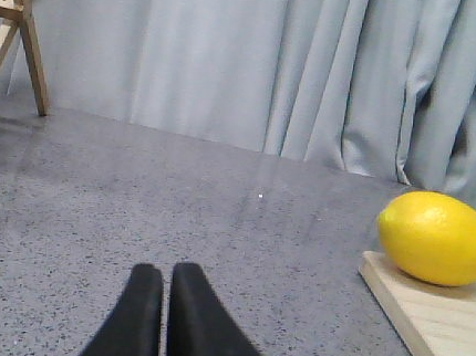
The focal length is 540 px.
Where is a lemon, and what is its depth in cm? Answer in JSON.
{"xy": [441, 241], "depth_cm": 37.5}
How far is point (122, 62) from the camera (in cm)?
77.0
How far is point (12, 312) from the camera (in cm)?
29.8
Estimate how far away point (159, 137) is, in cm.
73.4
